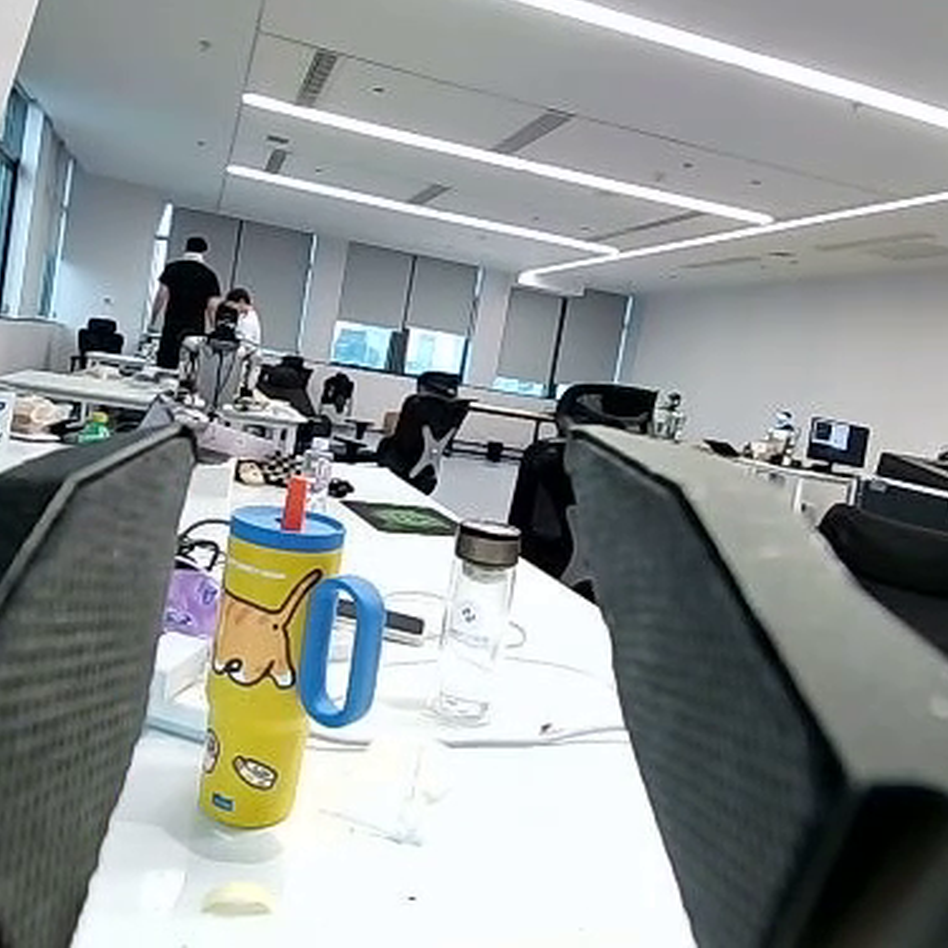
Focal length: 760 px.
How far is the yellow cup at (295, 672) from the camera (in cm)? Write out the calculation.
True span ≈ 11.7 cm
Endpoints: (210, 660), (375, 685)
Span in pixels = √((375 - 210)² + (685 - 660)²) = 167 px
Depth = focal length × true span / span in pixels = 760 × 11.7 / 167 = 53.2 cm
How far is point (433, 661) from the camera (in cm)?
86.4
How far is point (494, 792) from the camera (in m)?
0.61
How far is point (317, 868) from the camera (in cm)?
49.4
